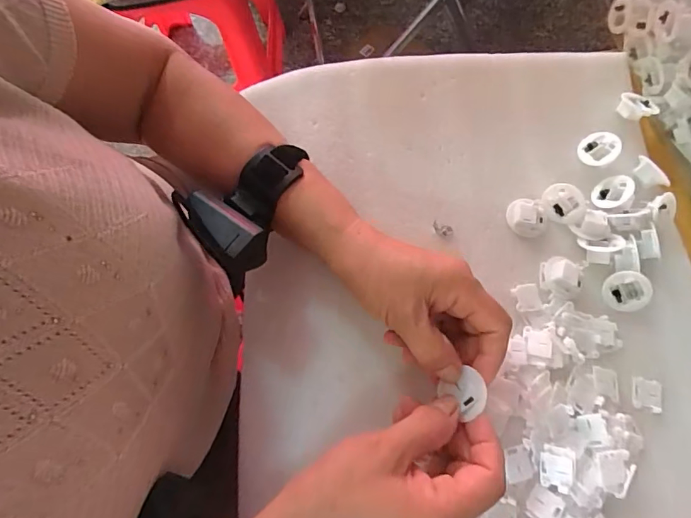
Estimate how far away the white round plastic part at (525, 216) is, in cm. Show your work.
Edges: (505, 218), (545, 218)
Physical span ≈ 3.3 cm
Span in pixels = 545 − 505 = 40 px
Focal length ≈ 450 px
Distance = focal length × physical span / span in pixels = 450 × 3.3 / 40 = 37.1 cm
